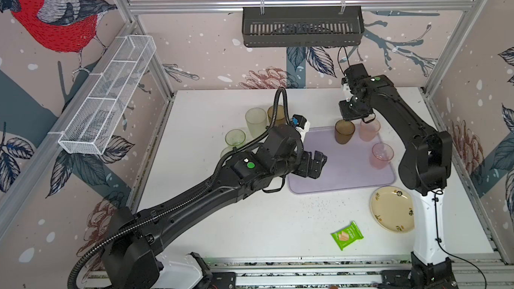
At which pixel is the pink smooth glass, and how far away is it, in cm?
(378, 159), 92.2 cm
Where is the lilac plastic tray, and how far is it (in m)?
(350, 168), 0.996 m
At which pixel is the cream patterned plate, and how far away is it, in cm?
(392, 207), 87.3 cm
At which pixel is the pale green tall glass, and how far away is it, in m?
(259, 122), 0.980 m
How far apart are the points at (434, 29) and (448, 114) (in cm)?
35.5
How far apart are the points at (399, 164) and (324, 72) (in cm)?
66.4
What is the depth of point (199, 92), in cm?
123.0
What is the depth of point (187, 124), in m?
1.112
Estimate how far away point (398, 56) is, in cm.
113.9
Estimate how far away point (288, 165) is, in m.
0.631
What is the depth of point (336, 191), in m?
0.915
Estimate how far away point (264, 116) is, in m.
1.015
